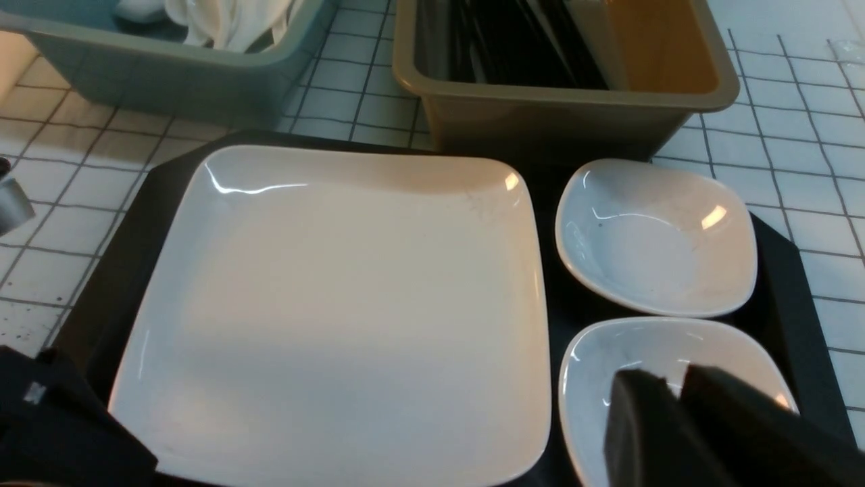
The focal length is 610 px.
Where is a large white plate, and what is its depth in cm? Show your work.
Pixel: (338, 318)
Endpoints: (136, 316), (545, 316)
Size in pixels = 545 - 136 = 409 px
Real size ≈ 24.0 cm
Distance = focal length · real size / size in pixels = 610 · 24.0 / 409 = 35.8 cm
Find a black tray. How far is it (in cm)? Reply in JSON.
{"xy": [777, 270], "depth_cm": 39.2}
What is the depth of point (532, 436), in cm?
32.7
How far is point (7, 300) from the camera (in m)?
0.385
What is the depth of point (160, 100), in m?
0.473
